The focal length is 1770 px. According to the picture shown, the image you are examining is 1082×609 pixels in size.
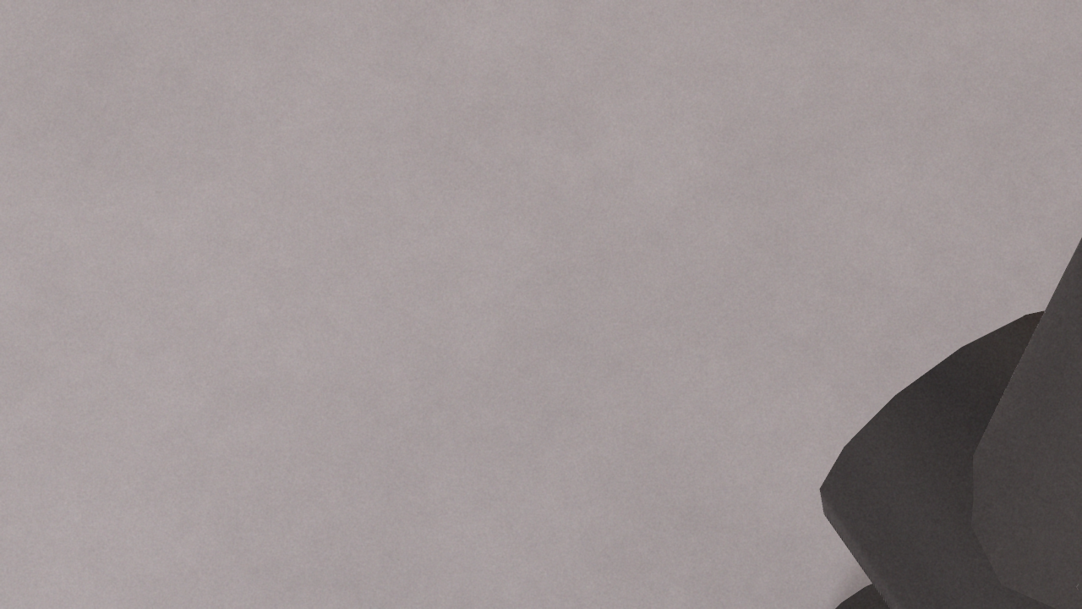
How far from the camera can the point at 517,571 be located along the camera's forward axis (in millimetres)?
610

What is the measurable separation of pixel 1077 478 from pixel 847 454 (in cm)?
8.1

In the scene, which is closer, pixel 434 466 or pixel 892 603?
pixel 892 603

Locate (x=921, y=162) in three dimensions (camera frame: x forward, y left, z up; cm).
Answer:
(70.2, -15.1, 5.6)

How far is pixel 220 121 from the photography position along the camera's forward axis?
0.717m

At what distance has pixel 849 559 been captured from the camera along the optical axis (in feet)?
2.004

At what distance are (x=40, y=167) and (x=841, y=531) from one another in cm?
39.0

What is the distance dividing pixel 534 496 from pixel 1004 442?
0.864ft

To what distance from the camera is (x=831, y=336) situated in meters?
0.659

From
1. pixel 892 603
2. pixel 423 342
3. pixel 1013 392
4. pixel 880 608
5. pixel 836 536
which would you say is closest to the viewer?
pixel 1013 392

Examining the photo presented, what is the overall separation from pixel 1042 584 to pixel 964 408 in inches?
1.82

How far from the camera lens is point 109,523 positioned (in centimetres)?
62.1

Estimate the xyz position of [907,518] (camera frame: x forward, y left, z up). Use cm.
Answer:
(42.0, -8.7, -5.1)

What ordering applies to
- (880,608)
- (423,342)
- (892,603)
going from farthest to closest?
(423,342)
(880,608)
(892,603)

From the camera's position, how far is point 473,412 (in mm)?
643

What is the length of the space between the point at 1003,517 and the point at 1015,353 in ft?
0.151

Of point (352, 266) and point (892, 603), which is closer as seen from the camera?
point (892, 603)

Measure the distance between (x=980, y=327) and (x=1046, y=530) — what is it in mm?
291

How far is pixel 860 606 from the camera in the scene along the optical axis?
564 mm

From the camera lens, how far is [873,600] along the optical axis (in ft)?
1.854

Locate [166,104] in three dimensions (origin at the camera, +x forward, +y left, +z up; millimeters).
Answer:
(722, 153, 81)

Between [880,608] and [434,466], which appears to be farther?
[434,466]

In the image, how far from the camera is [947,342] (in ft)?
2.156
